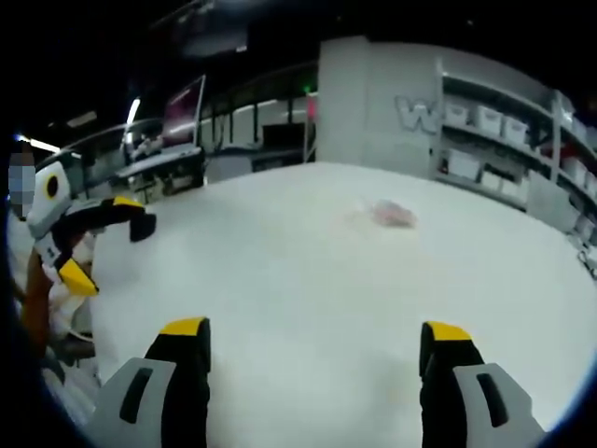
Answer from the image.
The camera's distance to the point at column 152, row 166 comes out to 0.33 metres.
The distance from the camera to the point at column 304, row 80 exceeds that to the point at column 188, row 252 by 1.99 metres.
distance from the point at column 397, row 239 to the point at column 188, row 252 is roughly 0.28 metres
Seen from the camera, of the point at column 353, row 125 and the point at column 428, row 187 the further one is the point at column 353, row 125.
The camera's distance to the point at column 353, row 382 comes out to 0.09 metres.
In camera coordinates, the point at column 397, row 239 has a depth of 0.26 metres.
